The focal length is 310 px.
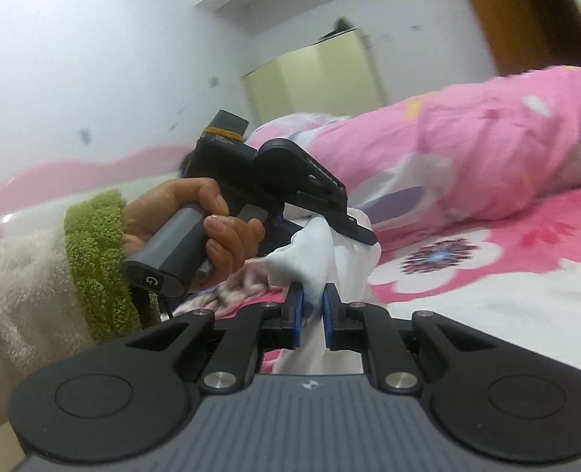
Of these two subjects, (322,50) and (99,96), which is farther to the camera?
(322,50)

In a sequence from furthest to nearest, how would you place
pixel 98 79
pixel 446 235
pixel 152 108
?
pixel 152 108 → pixel 98 79 → pixel 446 235

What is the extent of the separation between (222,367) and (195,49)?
2498 millimetres

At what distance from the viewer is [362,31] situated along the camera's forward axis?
2289 mm

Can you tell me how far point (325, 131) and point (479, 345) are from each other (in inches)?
24.99

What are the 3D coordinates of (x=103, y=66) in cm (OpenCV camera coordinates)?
(-105.3, -90.4, 126.8)

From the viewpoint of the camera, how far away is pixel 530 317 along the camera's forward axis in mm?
221

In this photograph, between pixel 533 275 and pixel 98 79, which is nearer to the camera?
pixel 533 275

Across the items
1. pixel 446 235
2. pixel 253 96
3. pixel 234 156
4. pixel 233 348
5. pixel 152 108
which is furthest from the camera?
pixel 253 96

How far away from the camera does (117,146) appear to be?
1.353 m

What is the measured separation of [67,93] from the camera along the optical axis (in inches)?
42.82

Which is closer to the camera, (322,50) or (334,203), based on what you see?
(334,203)

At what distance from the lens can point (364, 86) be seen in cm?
211.7

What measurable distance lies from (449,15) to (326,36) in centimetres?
114.1

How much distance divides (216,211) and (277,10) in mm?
3256

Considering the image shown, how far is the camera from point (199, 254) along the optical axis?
18.9cm

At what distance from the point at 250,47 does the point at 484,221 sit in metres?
2.917

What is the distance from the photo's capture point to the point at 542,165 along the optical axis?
502mm

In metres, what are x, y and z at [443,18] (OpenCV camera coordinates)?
(1.304, -1.883, 1.916)

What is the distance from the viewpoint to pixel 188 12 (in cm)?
189.4

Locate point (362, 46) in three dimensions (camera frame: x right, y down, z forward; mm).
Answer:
(554, -1491, 2034)

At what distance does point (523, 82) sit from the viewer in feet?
1.871
